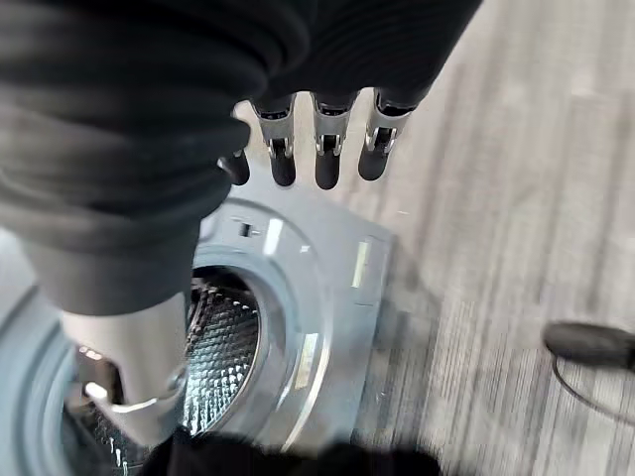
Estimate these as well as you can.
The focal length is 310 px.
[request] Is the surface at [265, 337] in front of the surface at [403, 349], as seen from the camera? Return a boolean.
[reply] true
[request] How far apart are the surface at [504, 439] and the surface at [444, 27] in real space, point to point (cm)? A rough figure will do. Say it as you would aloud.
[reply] sixty-six centimetres
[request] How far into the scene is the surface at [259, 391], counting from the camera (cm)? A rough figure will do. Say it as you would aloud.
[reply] fifty-one centimetres
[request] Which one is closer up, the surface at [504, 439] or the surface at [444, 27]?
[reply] the surface at [444, 27]
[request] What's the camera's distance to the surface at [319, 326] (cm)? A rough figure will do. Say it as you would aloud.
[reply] fifty-four centimetres
